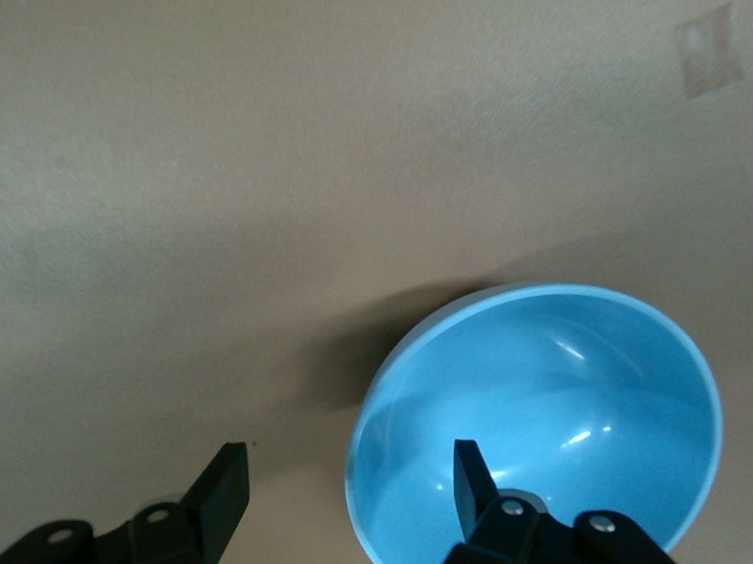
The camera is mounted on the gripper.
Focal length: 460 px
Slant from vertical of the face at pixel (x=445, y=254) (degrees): 90 degrees
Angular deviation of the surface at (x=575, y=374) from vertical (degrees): 74 degrees
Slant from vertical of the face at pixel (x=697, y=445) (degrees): 20 degrees
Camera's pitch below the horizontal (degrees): 76 degrees
